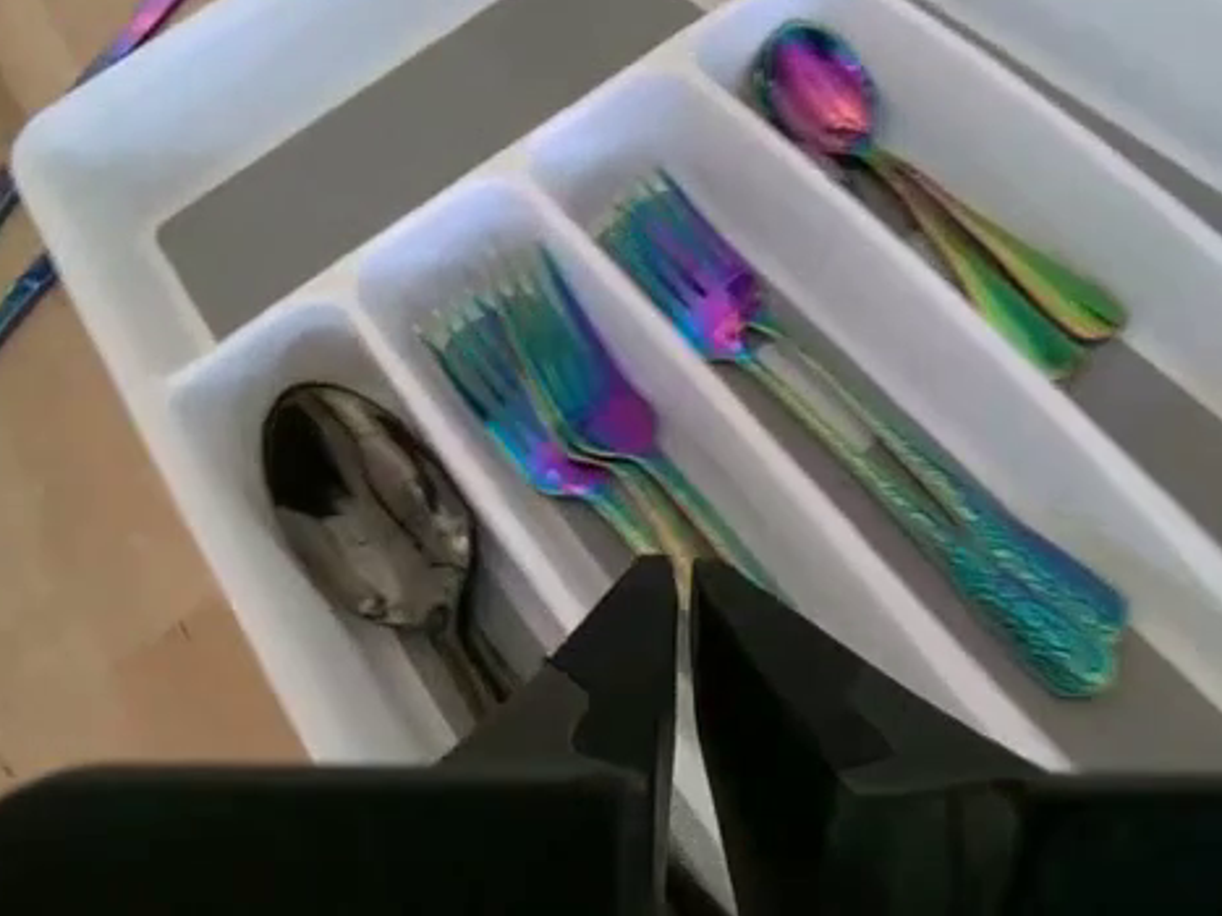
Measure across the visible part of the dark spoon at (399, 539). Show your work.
Real span ≈ 4.2 cm
Opposite edges: (326, 592), (463, 495)
Span in the image = √((463 − 326)² + (592 − 495)²) = 168 px
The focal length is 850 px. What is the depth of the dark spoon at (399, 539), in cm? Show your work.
Depth = focal length × real span / span in the image = 850 × 4.2 / 168 = 21.2 cm
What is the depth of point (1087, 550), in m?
0.208
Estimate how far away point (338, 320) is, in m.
0.233
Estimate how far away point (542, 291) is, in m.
0.247
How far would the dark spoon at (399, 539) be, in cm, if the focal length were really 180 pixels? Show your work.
Depth = focal length × real span / span in the image = 180 × 4.2 / 168 = 4.5 cm
